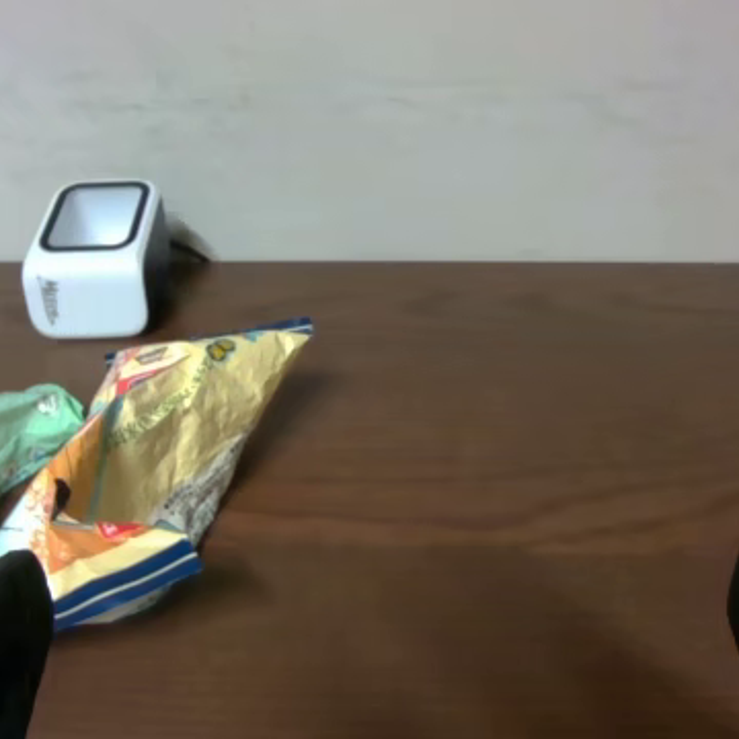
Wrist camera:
Please estimate how far the snack bag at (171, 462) lies ahead of the gripper tips along its pointing axis. (in centimeters) Return JSON.
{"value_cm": 19.7}
Right or left: which way to slide the gripper toward the snack bag? Return JSON.
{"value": "left"}
